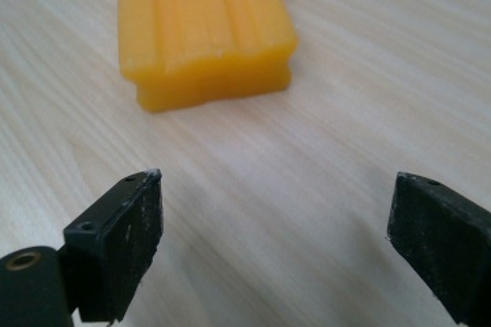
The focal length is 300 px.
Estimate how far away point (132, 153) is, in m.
0.13
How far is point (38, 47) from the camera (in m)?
0.16
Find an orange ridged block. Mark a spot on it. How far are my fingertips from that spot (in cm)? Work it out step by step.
Where the fingertips would meet: at (269, 180), depth ≈ 11.2 cm
Orange ridged block: at (205, 49), depth ≈ 12.1 cm
Forward = object depth - fingertip depth = 12.1 - 11.2 = 0.9 cm
Right of the fingertips ≈ -2.6 cm
Down from the fingertips ≈ -5.3 cm
Distance = √(forward² + right² + down²) = √(0.9² + (-2.6)² + (-5.3)²) = 6.0 cm
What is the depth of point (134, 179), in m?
0.09
